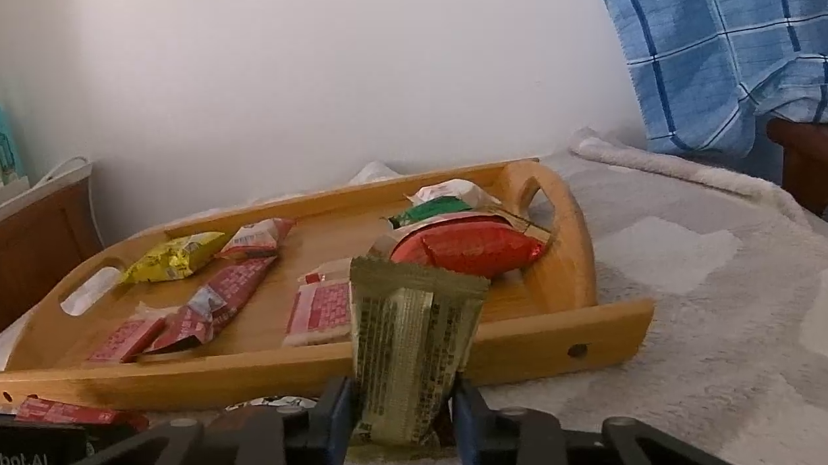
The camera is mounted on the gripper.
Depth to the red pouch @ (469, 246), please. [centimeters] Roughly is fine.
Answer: Approximately 23 cm
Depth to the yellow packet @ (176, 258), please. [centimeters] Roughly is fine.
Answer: Approximately 33 cm
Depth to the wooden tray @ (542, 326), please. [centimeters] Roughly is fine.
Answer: Approximately 17 cm
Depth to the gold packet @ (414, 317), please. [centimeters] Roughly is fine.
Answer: Approximately 12 cm
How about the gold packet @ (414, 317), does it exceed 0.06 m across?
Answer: No
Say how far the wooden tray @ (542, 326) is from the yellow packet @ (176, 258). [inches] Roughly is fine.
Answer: Approximately 11 in
